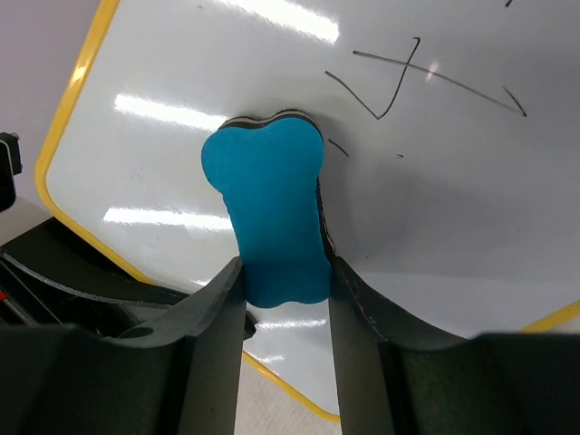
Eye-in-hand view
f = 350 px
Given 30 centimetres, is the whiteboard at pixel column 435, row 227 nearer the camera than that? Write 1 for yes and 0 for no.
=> 1
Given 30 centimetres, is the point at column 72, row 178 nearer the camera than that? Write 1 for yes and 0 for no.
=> 1
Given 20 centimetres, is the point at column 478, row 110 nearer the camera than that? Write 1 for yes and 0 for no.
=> 1
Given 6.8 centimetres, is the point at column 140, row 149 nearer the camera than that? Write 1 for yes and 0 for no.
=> 0
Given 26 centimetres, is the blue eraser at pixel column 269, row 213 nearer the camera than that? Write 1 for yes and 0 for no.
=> 1
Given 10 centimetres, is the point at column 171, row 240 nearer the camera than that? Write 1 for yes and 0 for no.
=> 0
